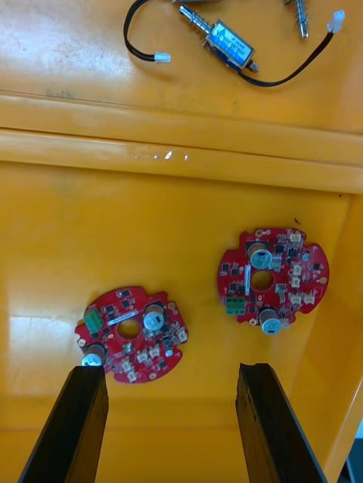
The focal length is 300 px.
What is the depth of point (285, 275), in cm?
24.3
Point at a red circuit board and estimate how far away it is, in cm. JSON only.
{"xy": [147, 356], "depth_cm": 25.6}
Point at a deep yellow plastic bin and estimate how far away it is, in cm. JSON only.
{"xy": [96, 167], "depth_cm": 15.1}
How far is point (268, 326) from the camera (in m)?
0.243
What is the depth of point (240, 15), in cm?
18.8
